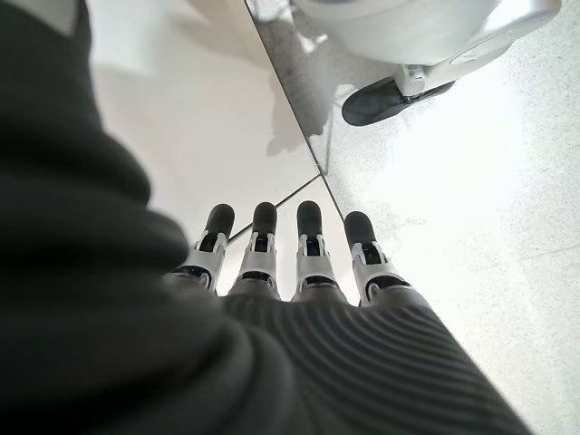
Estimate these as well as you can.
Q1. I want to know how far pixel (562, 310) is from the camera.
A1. 503 millimetres

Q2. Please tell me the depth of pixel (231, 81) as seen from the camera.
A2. 414 millimetres

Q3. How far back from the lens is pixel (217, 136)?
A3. 325 millimetres

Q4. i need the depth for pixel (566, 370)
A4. 513 millimetres

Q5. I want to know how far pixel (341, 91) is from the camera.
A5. 558 millimetres

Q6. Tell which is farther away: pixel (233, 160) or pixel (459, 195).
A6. pixel (459, 195)

